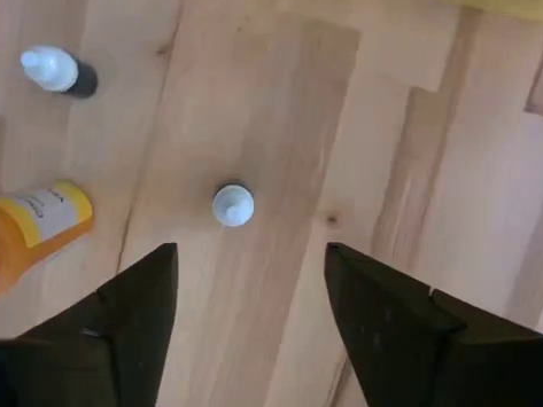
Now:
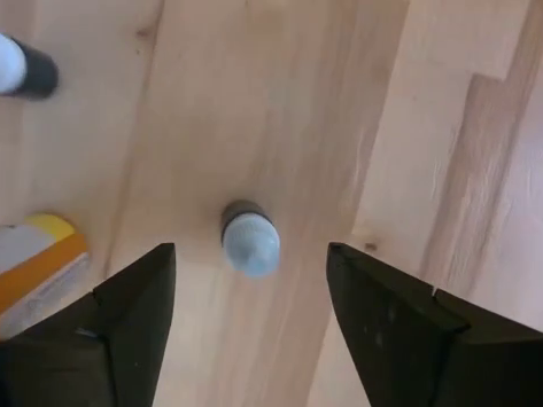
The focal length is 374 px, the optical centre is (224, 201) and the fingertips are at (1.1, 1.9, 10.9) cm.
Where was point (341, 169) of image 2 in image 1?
[309, 157]
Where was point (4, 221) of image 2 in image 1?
[46, 185]
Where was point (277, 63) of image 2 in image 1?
[261, 75]
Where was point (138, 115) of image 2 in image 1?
[155, 112]
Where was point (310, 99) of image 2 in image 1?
[285, 102]
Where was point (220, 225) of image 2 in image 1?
[213, 194]
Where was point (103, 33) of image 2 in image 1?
[132, 51]
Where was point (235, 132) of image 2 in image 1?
[227, 126]
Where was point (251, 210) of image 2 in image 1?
[236, 183]
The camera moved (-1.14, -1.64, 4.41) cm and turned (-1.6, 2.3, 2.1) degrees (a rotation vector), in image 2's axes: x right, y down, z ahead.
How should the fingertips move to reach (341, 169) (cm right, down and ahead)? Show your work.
In image 1: (309, 157)
Lens distortion: small
Without the rotation = (309, 157) rotated by (1.6, -2.3, -2.1) degrees = (292, 144)
Shift in x = 292 − 341 = -49 px
Pixels from centre = 292 − 224 = 68 px
Depth = (focal length × move right − pixels from centre × move ahead) ÷ shift = (374 × (-1.14) − 68 × 4.41) ÷ (-49) = (-426.36 − 299.88) ÷ (-49) = -726.24 ÷ (-49) = 14.8 cm
Right of the camera = (x − centre x) × depth ÷ focal length = (341 − 224) × 14.8 ÷ 374 = 4.6 cm
Down from the camera = (y − centre y) × depth ÷ focal length = (169 − 201) × 14.8 ÷ 374 = -1.3 cm
From the fingertips = (right, down, depth) − fingertips = (4.6, -1.3, 14.8) − (1.1, 1.9, 10.9) = (3.5, -3.2, 3.9) cm
Would closing now pinch that exact spot? no
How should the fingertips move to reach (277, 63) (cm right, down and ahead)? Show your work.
In image 1: (261, 75)
Lens distortion: small
Without the rotation = (261, 75) rotated by (1.6, -2.3, -2.1) degrees = (241, 63)
Shift in x = 241 − 277 = -36 px
Pixels from centre = 241 − 224 = 17 px
Depth = (focal length × move right − pixels from centre × move ahead) ÷ shift = (374 × (-1.14) − 17 × 4.41) ÷ (-36) = (-426.36 − 74.97) ÷ (-36) = -501.33 ÷ (-36) = 13.9 cm
Right of the camera = (x − centre x) × depth ÷ focal length = (277 − 224) × 13.9 ÷ 374 = 2.0 cm
Down from the camera = (y − centre y) × depth ÷ focal length = (63 − 201) × 13.9 ÷ 374 = -5.1 cm
From the fingertips = (right, down, depth) − fingertips = (2.0, -5.1, 13.9) − (1.1, 1.9, 10.9) = (0.9, -7.0, 3.0) cm
Would closing now pinch that exact spot? no
